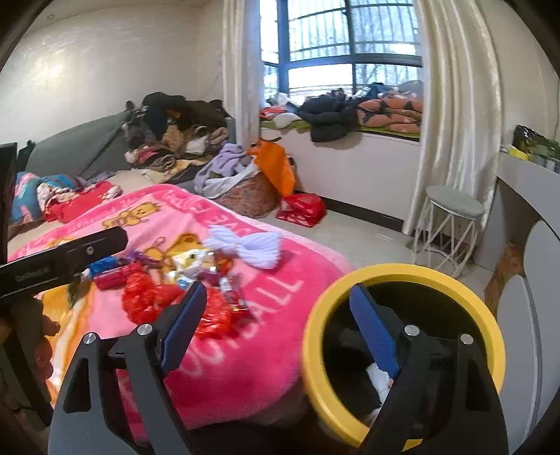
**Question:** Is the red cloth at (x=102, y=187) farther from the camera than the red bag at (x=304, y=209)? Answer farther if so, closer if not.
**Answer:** Closer.

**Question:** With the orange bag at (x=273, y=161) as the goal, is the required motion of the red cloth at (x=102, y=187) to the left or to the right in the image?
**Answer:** Right.

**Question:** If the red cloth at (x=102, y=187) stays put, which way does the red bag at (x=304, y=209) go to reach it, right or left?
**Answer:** Left.

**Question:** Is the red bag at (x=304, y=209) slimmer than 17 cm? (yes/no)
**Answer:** No.

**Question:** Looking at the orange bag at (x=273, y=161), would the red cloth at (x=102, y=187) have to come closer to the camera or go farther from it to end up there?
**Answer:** Farther.

